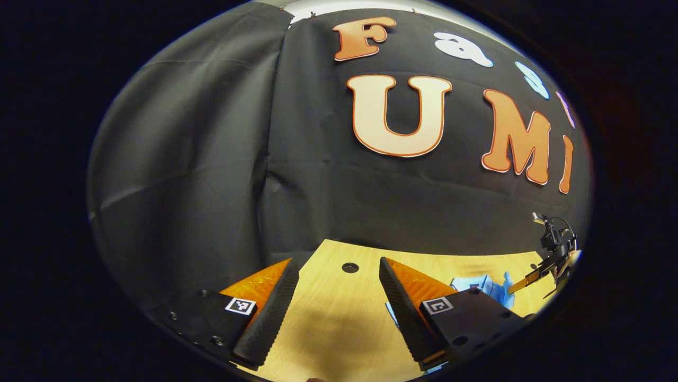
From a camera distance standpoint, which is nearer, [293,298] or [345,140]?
[293,298]

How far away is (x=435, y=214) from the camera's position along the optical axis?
505 millimetres

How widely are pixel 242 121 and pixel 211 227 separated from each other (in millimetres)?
369

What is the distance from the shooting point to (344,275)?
1.573ft

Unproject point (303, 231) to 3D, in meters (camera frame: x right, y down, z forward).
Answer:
(-0.137, 0.160, 0.628)

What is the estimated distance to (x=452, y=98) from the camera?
0.36 meters

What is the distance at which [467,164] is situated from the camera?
1.364 ft

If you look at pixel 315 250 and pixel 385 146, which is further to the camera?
pixel 315 250

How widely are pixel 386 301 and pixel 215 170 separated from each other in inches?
24.59

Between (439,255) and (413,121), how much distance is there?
1.816ft

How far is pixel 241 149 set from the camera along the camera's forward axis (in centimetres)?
43.0

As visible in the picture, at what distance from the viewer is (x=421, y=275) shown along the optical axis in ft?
0.34

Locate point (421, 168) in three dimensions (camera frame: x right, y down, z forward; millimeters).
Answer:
(260, -92, 481)

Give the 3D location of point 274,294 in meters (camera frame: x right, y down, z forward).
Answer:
(-0.042, 0.073, 0.085)

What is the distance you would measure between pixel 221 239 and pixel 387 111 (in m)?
0.69

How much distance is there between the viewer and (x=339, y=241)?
652mm

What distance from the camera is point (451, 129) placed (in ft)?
1.33

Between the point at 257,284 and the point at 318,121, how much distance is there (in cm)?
57.5

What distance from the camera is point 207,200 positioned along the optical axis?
0.37m

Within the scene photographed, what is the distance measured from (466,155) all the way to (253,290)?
598 mm

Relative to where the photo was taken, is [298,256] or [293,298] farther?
[298,256]
